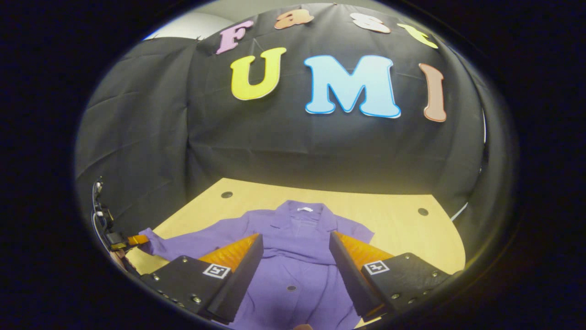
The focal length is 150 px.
Q1. When you look at this picture and think about how far things are from the camera, which would you say is nearer, the point at (326, 277) or the point at (199, 139)? Reply in plain English.
A1. It's the point at (326, 277).

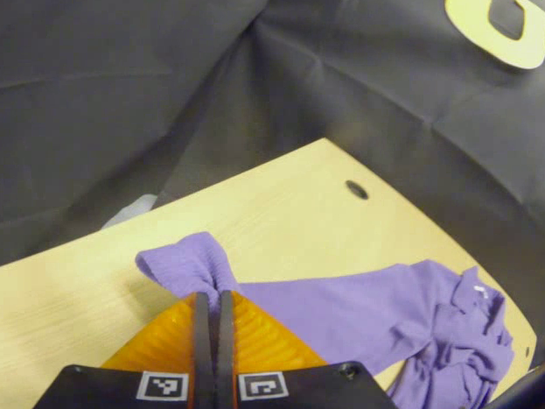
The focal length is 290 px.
Q2. When you look at this picture and think about how far things are from the camera, which would you say is nearer, the point at (108, 34) or the point at (59, 203)? Reply in plain English.
A2. It's the point at (108, 34).

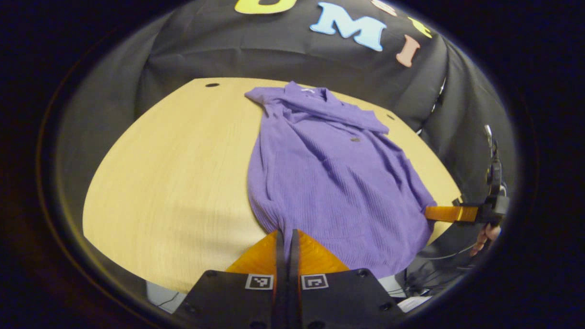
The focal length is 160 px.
Q3. When you look at this picture and think about how far things are from the camera, which would you say is nearer, the point at (356, 194) or the point at (301, 113)? Reply in plain English.
A3. It's the point at (356, 194).

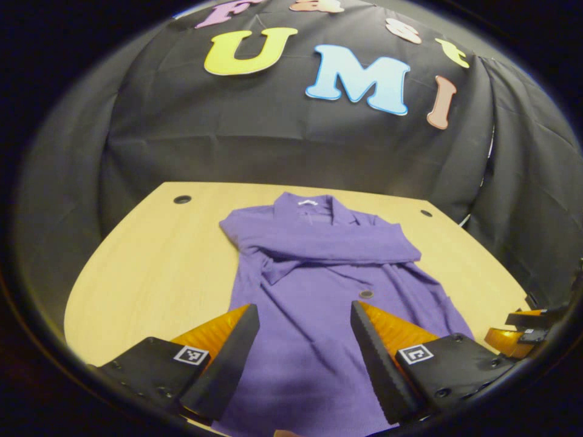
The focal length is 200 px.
Q4. When you look at this picture and think about how far things are from the camera, which would you say is nearer, the point at (267, 342) or the point at (401, 350)? Reply in plain English.
A4. It's the point at (401, 350).

